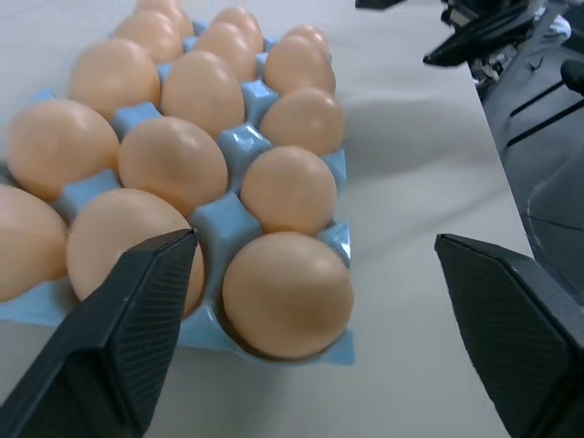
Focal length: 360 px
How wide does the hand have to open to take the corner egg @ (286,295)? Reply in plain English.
The corner egg @ (286,295) has a width of 4.2 cm.
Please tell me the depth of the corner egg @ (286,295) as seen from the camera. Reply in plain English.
The corner egg @ (286,295) is at a depth of 10.7 cm.
